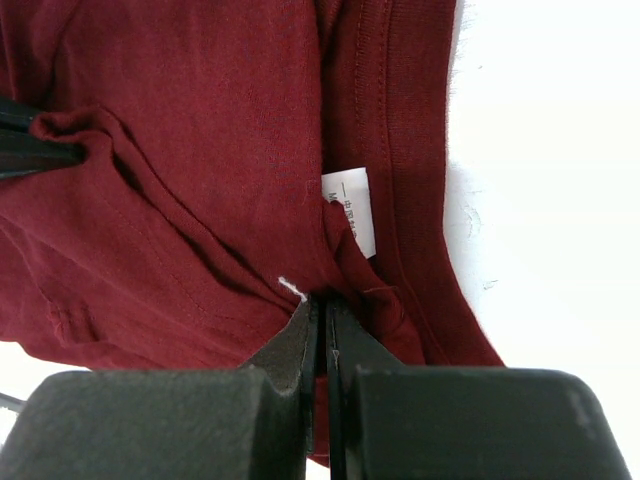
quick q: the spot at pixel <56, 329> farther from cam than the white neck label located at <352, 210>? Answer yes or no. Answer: Yes.
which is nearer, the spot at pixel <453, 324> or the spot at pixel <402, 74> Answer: spot at pixel <402, 74>
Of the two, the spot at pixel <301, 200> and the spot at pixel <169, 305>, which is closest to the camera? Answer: spot at pixel <301, 200>
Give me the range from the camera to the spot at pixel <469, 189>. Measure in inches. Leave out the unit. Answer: 4.5
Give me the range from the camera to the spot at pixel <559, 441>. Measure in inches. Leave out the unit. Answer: 1.2
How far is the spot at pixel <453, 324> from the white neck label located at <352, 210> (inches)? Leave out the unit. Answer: 2.0
